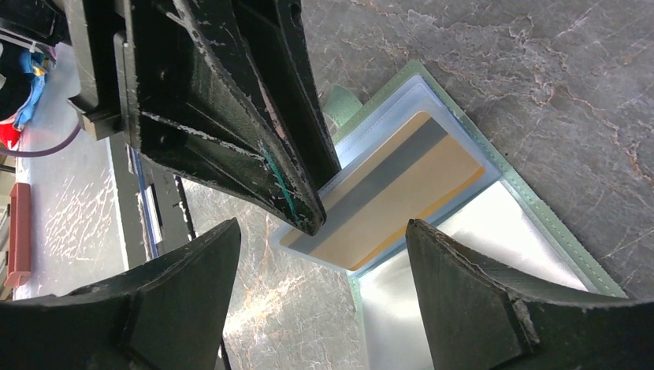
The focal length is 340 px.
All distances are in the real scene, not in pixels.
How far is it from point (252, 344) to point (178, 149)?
0.538ft

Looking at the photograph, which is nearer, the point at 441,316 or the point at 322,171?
the point at 441,316

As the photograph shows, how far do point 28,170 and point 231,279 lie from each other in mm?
823

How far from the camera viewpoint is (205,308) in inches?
4.14

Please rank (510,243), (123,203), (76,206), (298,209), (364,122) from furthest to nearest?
1. (76,206)
2. (123,203)
3. (364,122)
4. (510,243)
5. (298,209)

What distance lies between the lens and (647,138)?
0.129 m

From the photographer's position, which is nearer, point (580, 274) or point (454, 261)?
point (454, 261)

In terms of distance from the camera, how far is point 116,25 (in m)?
0.118

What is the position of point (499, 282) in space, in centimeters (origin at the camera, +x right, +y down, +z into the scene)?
(4.1, 2.3, 7.9)

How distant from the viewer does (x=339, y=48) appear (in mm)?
232

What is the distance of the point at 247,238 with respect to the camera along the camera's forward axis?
26.1 cm

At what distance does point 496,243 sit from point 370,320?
7.9 centimetres

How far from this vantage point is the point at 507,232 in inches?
6.03

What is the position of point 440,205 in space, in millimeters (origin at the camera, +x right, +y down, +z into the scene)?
(54, 10, 161)

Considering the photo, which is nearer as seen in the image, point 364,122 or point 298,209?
point 298,209

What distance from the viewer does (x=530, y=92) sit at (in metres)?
0.156

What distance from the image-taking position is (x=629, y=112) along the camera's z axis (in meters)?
0.133

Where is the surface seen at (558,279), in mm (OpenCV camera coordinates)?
(96, 39, 139)

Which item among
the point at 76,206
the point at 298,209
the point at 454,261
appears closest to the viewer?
the point at 454,261

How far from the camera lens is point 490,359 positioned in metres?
0.074

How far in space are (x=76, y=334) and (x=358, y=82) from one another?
0.645ft

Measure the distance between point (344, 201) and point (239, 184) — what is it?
0.044m

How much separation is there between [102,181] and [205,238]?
422mm
